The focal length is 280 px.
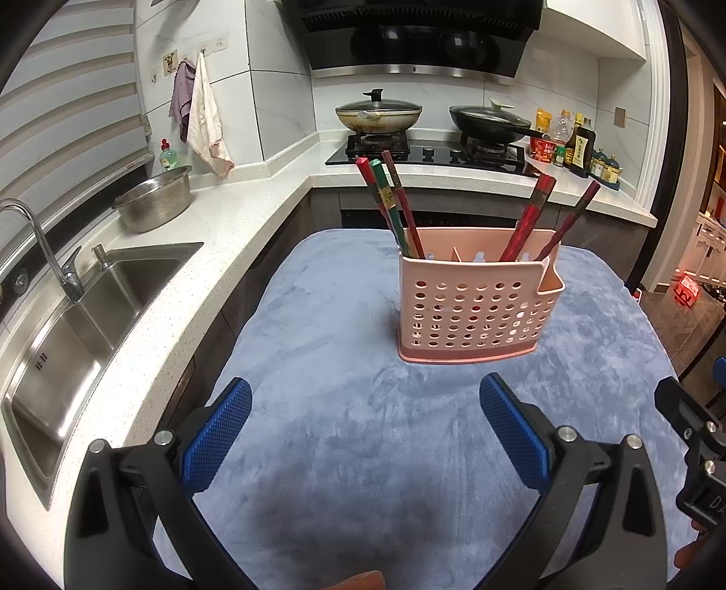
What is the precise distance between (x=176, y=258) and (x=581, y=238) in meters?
1.17

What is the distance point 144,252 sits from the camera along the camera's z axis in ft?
1.66

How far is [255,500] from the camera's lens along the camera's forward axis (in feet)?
0.64

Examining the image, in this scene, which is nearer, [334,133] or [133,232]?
[133,232]

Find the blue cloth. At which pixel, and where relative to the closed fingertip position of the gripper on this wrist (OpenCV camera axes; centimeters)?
[345, 318], offset (-2.4, -0.2, 25.6)

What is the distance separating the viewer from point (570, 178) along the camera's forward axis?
78.5 cm

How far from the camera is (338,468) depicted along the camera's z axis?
226 millimetres

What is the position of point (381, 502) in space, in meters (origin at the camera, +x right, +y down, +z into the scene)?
(0.017, 0.185, 0.198)

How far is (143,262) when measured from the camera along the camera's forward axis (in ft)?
1.62

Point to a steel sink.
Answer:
(91,318)

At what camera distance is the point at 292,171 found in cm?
80.2

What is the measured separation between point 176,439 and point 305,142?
1172 millimetres

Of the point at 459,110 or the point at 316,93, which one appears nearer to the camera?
the point at 459,110

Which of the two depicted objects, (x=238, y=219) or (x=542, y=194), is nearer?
(x=542, y=194)

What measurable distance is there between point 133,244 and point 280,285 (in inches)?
18.92

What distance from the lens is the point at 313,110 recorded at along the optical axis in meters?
1.08

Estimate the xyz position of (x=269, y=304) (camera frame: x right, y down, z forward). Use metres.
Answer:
(-0.148, 0.016, 0.424)

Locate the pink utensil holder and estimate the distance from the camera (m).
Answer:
(477,313), 0.262 m

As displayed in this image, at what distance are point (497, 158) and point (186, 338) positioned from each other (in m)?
1.04

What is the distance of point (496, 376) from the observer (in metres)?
0.10

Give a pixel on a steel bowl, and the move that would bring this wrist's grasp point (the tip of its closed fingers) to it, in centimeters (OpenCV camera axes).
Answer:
[154, 204], offset (-54.0, -26.8, 41.8)
